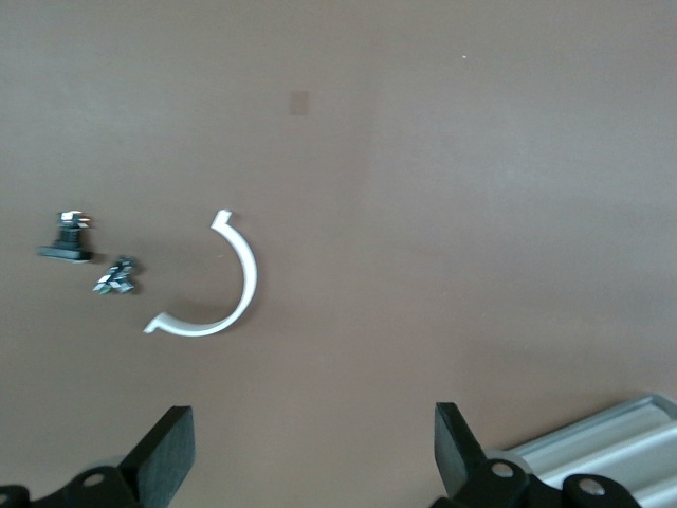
**Depth reading at the table located at x=311, y=455?**
59.9 centimetres.

**Estimate how far from the lens pixel x=520, y=454 is.**
Maybe 58.2 centimetres.

**Pixel x=215, y=464 or pixel x=472, y=52: which one is farther away from the camera?**
Probably pixel x=215, y=464.

**Tell me the distance between the camera and pixel x=395, y=274.**
About 55.6 centimetres.

